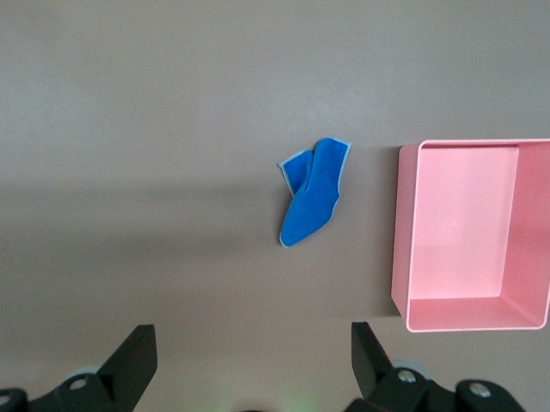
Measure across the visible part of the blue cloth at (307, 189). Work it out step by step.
True span ~ 19.2 cm
Endpoints: (296, 243), (318, 141)
Span in the image = sqrt((318 - 296)**2 + (243 - 141)**2) = 104 px
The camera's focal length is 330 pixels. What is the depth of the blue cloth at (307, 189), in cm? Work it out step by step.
Distance from the camera = focal length * true span / span in the image = 330 * 19.2 / 104 = 60.9 cm
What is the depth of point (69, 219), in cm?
62.0
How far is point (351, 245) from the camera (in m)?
0.638
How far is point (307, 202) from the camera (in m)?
0.604
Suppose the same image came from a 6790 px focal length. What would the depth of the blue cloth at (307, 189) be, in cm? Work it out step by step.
Distance from the camera = focal length * true span / span in the image = 6790 * 19.2 / 104 = 1253.5 cm
